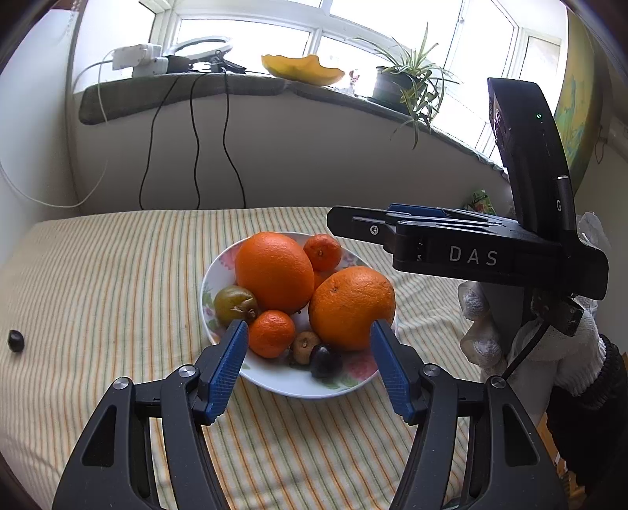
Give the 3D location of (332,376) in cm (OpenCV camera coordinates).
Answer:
(1.7, 8.6, 16.4)

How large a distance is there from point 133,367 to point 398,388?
0.194 metres

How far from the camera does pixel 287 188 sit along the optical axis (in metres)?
0.525

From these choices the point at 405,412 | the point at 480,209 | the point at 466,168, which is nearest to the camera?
the point at 405,412

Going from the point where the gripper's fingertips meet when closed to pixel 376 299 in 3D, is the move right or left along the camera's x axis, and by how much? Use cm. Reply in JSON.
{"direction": "right", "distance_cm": 4.8}

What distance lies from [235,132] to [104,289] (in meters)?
0.352

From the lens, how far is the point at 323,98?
40.5 centimetres

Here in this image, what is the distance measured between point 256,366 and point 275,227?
0.683 ft

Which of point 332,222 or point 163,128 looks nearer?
point 332,222

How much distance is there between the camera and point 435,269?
0.265 ft

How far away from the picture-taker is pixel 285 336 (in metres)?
0.166

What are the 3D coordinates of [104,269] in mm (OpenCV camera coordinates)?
(-230, 10, 199)

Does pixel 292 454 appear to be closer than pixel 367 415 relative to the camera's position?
Yes

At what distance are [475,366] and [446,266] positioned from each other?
24.0 cm

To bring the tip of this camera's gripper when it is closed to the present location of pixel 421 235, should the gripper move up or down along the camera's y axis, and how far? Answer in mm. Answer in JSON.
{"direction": "up", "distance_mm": 44}

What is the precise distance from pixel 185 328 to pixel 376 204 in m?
0.577

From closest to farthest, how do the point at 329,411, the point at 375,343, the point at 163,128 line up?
the point at 375,343
the point at 329,411
the point at 163,128

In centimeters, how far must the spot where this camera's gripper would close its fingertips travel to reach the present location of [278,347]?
4.9

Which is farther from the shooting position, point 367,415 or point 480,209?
point 480,209

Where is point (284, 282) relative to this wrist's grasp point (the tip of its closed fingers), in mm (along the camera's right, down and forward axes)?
(-19, -18, 54)

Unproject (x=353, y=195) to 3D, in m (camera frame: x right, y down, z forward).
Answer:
(0.112, -0.165, 0.593)

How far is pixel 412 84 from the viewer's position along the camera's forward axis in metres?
0.381

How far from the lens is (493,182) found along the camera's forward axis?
2.379 feet

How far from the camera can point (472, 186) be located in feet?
2.311

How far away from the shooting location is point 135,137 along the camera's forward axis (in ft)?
1.045

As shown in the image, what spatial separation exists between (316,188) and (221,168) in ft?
0.728

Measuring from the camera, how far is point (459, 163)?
61.7 cm
